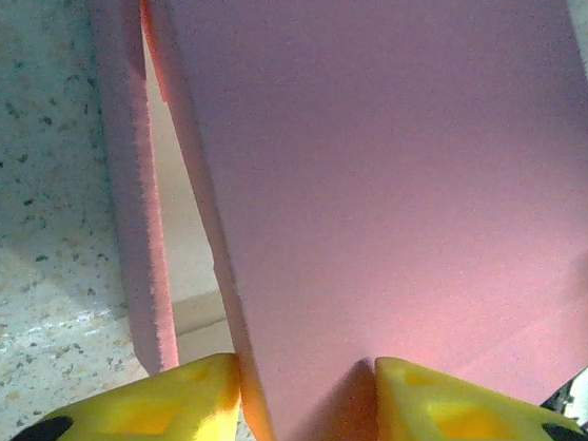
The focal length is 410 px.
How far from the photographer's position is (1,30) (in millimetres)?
95

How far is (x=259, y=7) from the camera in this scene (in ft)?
0.280

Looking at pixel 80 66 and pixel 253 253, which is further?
pixel 80 66

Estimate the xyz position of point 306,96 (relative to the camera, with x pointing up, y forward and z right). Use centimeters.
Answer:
(2.7, 9.0, 0.3)

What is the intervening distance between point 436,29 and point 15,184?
4.89 inches

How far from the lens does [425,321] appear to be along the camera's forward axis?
10.4cm

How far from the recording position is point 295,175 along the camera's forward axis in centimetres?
8.6

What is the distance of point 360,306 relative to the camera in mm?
91

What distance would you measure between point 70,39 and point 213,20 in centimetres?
4.8

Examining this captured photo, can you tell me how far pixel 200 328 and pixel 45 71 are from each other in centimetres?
9.3

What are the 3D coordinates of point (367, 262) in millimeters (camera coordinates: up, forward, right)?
(-10, 94, 17)

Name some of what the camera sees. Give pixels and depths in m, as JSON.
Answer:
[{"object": "broad pink panel", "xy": [383, 187], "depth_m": 0.101}]

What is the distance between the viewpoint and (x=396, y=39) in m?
0.111

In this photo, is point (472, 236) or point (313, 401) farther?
point (472, 236)

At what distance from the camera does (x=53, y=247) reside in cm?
11.3

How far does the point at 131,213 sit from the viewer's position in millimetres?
109

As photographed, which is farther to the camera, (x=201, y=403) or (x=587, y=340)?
(x=587, y=340)
